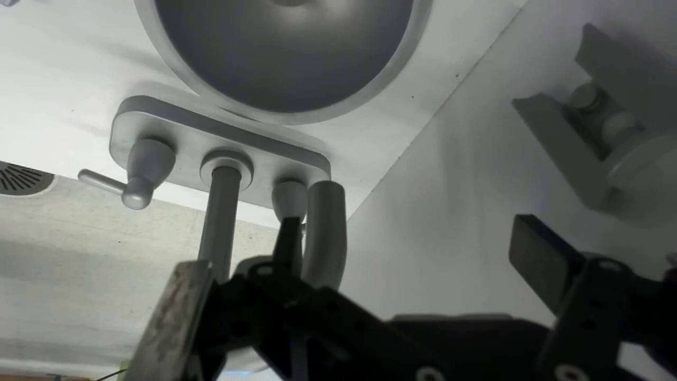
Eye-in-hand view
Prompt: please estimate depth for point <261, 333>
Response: Depth: 11.3 centimeters.

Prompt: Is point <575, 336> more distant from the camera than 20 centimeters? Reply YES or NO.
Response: NO

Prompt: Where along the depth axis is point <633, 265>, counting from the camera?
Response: 13.0 centimeters, roughly.

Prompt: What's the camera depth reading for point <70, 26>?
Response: Roughly 21.0 centimeters.

